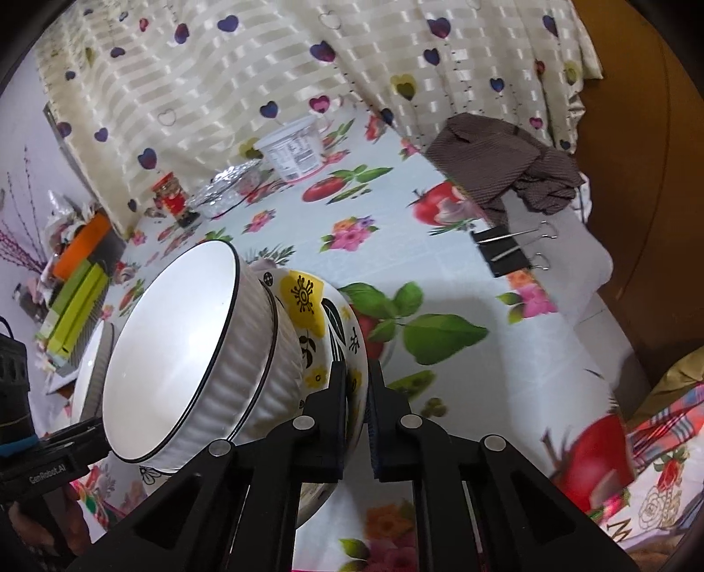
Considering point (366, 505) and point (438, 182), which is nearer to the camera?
point (366, 505)

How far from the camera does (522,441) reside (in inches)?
3.80

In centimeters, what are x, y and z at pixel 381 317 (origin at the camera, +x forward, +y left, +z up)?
(18.1, -2.0, -1.3)

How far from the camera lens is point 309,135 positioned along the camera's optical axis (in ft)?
1.197

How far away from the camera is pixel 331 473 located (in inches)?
2.51

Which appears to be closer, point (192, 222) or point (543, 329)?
point (543, 329)

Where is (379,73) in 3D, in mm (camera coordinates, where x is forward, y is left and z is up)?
(450, -63, 507)

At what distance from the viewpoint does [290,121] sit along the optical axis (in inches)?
21.77

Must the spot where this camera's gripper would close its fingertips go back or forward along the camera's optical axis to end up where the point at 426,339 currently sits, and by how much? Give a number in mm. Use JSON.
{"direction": "forward", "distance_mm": 29}

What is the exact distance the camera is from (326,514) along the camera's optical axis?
0.357 ft

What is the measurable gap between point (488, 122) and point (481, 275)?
1.904 feet

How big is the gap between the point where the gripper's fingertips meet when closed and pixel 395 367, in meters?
0.036

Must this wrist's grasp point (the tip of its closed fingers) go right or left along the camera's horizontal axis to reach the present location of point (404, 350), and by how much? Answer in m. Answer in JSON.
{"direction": "right", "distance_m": 0.031}

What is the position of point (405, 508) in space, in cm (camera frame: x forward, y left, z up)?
(9.9, -2.6, -10.0)

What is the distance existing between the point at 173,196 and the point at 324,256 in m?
0.485

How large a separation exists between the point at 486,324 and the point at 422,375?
5.0 cm

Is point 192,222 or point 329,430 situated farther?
point 192,222

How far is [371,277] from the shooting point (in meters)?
0.209

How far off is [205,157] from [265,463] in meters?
0.747

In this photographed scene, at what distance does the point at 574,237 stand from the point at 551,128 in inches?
15.42

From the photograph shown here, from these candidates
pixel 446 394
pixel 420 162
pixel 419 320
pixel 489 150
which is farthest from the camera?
pixel 489 150

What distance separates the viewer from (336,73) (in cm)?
47.9

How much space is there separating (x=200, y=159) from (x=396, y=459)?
76.5 centimetres

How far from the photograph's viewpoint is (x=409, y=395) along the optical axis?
0.140 m

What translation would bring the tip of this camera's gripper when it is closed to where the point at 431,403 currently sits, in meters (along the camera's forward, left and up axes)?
(0.003, -0.041, -0.019)

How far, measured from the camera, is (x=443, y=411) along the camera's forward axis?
0.415ft

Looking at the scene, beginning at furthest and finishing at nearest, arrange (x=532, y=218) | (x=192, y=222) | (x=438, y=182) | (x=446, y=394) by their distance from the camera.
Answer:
(x=192, y=222)
(x=532, y=218)
(x=438, y=182)
(x=446, y=394)
